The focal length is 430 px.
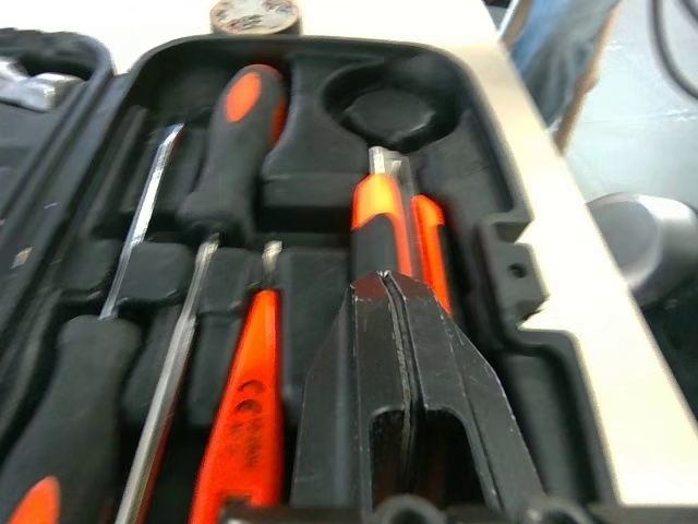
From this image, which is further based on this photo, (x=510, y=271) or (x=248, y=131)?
(x=248, y=131)

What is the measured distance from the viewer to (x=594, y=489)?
3.44 inches

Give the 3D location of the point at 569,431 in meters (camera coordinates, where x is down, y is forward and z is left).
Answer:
(0.038, 0.096, -0.050)

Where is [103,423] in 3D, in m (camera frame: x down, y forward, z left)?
(0.037, 0.098, 0.056)

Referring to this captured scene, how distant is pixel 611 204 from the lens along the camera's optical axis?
33.1 centimetres

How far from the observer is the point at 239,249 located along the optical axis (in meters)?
0.127

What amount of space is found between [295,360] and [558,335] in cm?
6.5

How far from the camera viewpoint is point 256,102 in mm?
163

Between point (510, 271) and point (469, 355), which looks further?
point (510, 271)

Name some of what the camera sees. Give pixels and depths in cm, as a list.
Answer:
- utility knife (380,217): 12.2 cm
- slim orange tester screwdriver (244,420): 9.8 cm

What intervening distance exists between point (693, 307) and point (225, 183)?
1.056 feet

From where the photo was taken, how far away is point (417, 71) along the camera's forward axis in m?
0.185

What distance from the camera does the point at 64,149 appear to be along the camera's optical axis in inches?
5.54

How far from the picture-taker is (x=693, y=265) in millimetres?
293

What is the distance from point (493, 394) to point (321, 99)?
0.141m

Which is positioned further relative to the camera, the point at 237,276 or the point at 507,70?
the point at 507,70

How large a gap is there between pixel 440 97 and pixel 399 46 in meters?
0.030

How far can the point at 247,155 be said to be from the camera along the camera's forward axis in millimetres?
146
